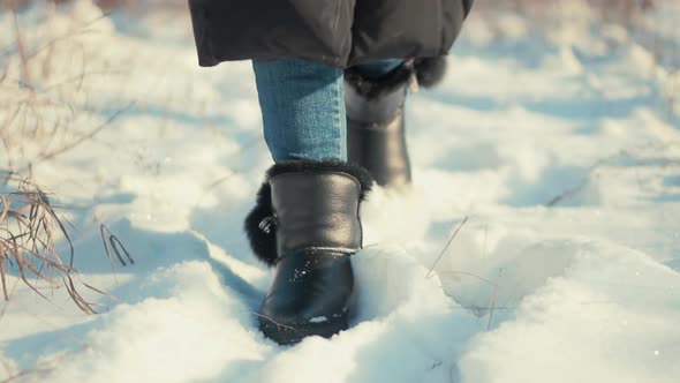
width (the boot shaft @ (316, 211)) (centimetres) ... 11.4
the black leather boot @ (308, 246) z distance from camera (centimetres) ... 142.5
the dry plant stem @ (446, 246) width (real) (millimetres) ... 3
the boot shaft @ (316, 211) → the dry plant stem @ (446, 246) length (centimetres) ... 18.1
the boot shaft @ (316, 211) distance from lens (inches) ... 56.0
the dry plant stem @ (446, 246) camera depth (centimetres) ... 147.0
